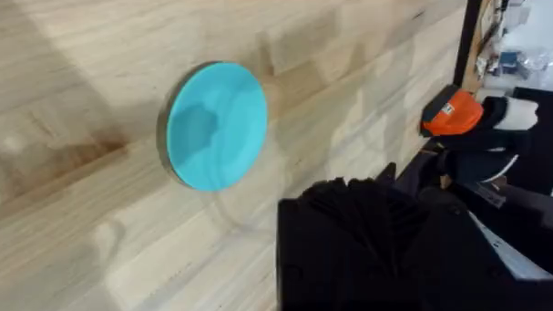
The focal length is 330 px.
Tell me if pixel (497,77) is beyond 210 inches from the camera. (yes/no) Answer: no
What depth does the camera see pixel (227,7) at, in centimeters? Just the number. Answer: 27.4
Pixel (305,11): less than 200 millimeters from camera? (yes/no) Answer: no
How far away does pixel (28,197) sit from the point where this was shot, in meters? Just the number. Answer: 0.195
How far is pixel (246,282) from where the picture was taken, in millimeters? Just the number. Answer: 400
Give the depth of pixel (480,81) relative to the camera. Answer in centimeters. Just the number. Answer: 212.8
